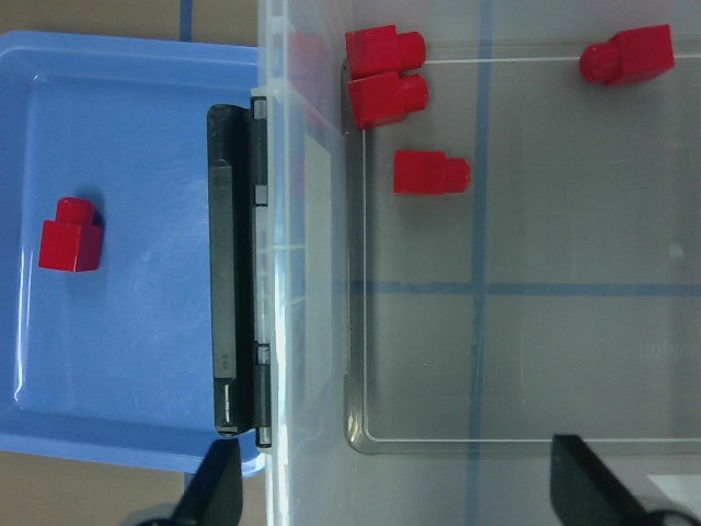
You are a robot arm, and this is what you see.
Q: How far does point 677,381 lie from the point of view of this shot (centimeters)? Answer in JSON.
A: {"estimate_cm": 40.1}
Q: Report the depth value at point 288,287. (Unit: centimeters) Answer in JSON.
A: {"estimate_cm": 23.9}
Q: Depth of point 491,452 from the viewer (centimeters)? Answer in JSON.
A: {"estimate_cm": 40.9}
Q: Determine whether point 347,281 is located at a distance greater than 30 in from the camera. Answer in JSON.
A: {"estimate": false}
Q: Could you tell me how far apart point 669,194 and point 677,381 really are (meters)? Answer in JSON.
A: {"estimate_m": 0.148}
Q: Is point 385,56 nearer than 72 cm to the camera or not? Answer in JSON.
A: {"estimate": true}
